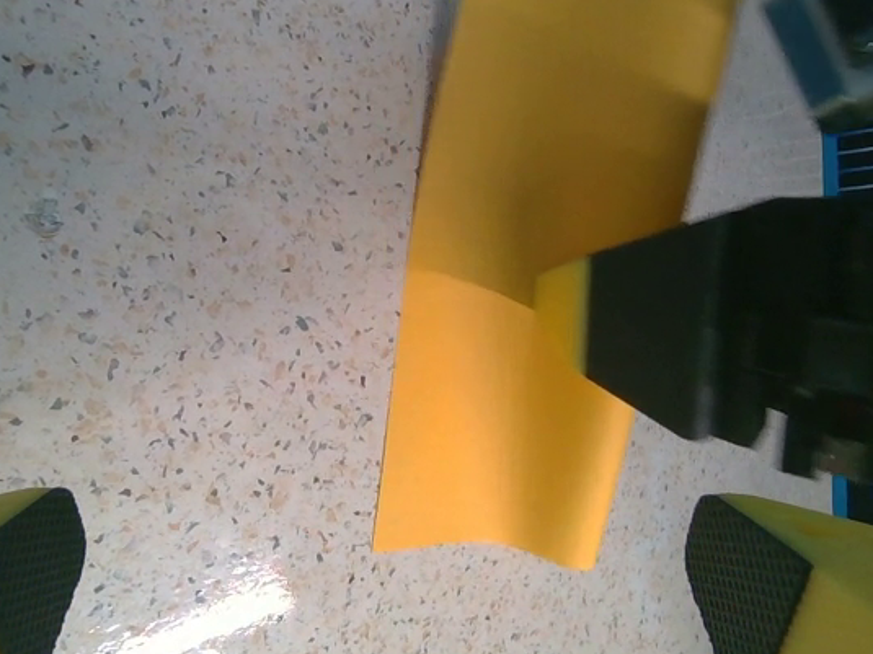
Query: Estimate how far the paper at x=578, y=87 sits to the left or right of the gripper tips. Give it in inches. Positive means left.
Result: -2.5
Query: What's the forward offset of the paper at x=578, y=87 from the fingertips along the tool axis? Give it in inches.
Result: 6.0
